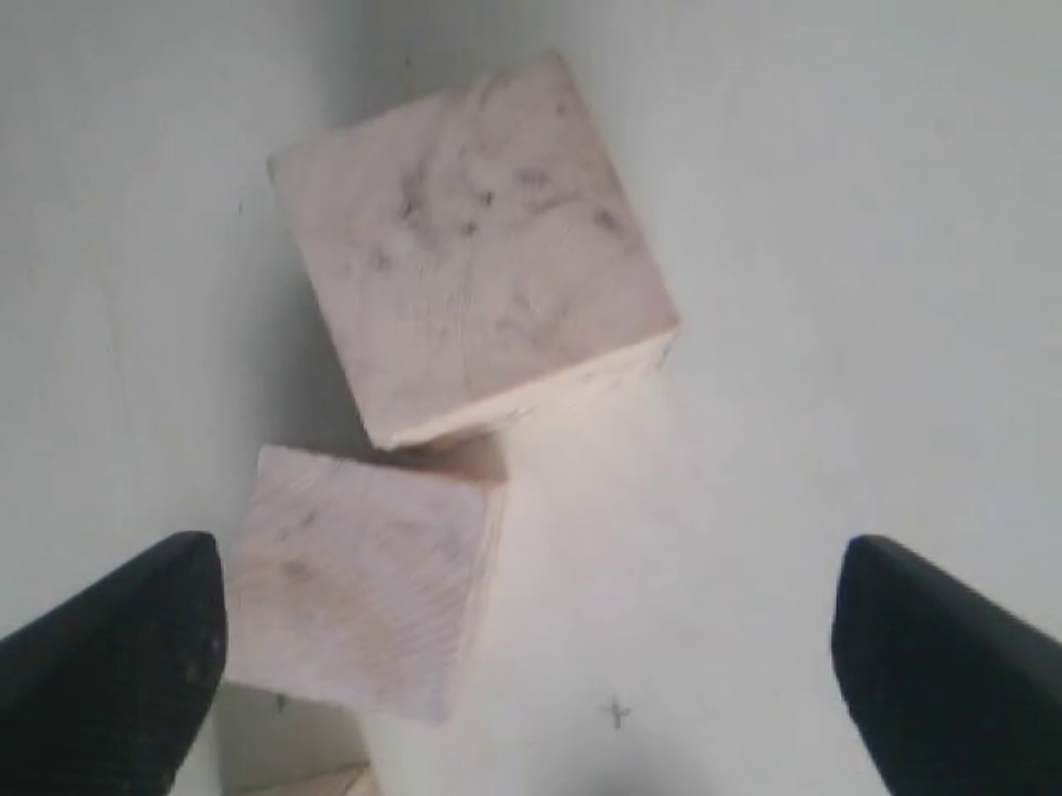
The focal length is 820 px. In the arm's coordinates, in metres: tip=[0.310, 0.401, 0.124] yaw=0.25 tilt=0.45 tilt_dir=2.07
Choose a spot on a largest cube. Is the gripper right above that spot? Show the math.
Largest cube: at (473, 249)
Going straight down, the gripper lands at: (578, 510)
Gap right in the image ≈ -0.021 m
Gap up in the image ≈ 0.065 m
Image right, in the arm's axes = (cos(yaw), sin(yaw)) = (cos(0.25), sin(0.25)) = (0.969, 0.247)
Image up, in the arm's axes = (-sin(yaw), cos(yaw)) = (-0.247, 0.969)
Move = gap right × image right + gap up × image up = -0.021 × (0.969, 0.247) + 0.065 × (-0.247, 0.969) = (-0.036, 0.058) m
Target = tip + move = (0.310, 0.401) + (-0.036, 0.058) = (0.274, 0.459) m
Length of the move = √((-0.036)² + 0.058²) = 0.068 m
Lined up (within 0.02 m)? 0.068 ≥ 0.02, so no
